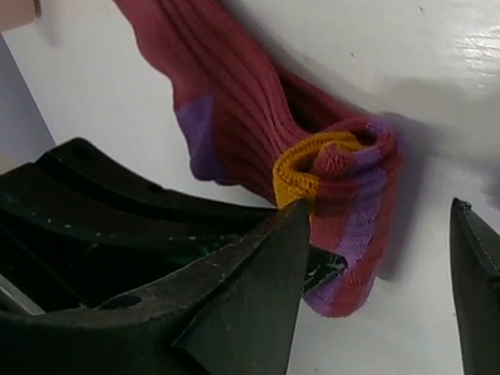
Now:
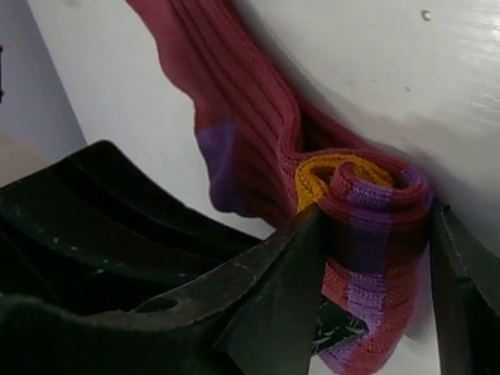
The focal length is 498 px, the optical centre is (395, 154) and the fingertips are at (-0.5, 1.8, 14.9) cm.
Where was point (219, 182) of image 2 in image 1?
[198, 154]
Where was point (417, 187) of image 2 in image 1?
[386, 137]
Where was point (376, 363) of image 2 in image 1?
[359, 296]
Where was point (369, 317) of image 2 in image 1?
[351, 254]
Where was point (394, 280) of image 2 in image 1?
[376, 222]
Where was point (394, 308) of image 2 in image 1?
[374, 242]
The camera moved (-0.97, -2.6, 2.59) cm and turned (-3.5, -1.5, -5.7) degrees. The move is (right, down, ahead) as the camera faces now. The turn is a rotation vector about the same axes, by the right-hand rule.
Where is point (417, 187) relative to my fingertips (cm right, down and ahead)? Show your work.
Match in image 1: (386, 137)
Lens distortion: small
With the camera's turn undone = (386, 137) rotated by (3.5, 1.5, 5.7) degrees = (402, 106)
Shift in y = 106 - 187 = -81 px
Pixels from centre = 106 - 154 = -48 px
Depth = (focal length * move down - pixels from centre * move ahead) / shift = (498 * (-2.6) - (-48) * 2.59) / (-81) = (-1294.8 - (-124.32)) / (-81) = -1170.48 / (-81) = 14.5 cm
Right of the camera = (x - centre x) * depth / focal length = (417 - 395) * 14.5 / 498 = 0.6 cm
Down from the camera = (y - centre y) * depth / focal length = (187 - 154) * 14.5 / 498 = 1.0 cm
Offset = (right, down, depth) - fingertips = (0.6, 1.0, 14.5) - (-0.5, 1.8, 14.9) = (1.1, -0.8, -0.4) cm
Between the fingers? yes
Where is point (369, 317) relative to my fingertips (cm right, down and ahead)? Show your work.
Match in image 1: (351, 254)
Lens distortion: small
With the camera's turn undone = (351, 254) rotated by (3.5, 1.5, 5.7) degrees = (356, 218)
Shift in y = 218 - 317 = -99 px
Pixels from centre = 218 - 154 = 64 px
Depth = (focal length * move down - pixels from centre * move ahead) / shift = (498 * (-2.6) - 64 * 2.59) / (-99) = (-1294.8 - 165.76) / (-99) = -1460.56 / (-99) = 14.8 cm
Right of the camera = (x - centre x) * depth / focal length = (369 - 395) * 14.8 / 498 = -0.8 cm
Down from the camera = (y - centre y) * depth / focal length = (317 - 154) * 14.8 / 498 = 4.8 cm
Offset = (right, down, depth) - fingertips = (-0.8, 4.8, 14.8) - (-0.5, 1.8, 14.9) = (-0.3, 3.0, -0.1) cm
Between the fingers? maybe
